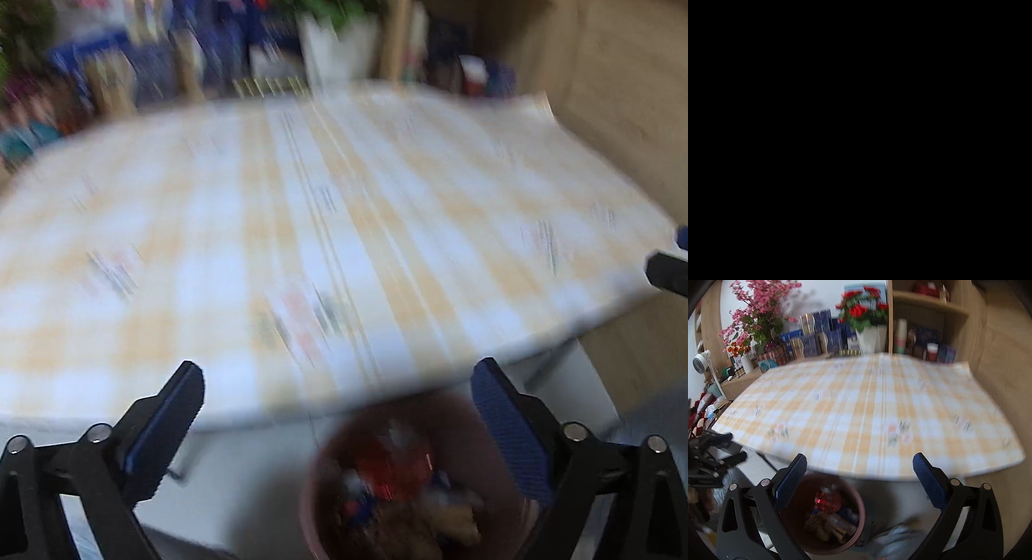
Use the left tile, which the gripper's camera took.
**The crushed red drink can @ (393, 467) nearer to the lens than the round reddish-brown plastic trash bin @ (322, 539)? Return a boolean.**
false

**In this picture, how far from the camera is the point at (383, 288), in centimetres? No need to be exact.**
27 centimetres from the camera.

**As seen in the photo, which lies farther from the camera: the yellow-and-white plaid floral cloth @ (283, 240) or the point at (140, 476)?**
The more distant is the yellow-and-white plaid floral cloth @ (283, 240).

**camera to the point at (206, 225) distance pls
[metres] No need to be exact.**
0.31 metres.

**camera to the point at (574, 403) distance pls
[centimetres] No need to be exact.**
I'd estimate 69 centimetres.

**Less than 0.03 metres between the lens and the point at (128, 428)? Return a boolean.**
false

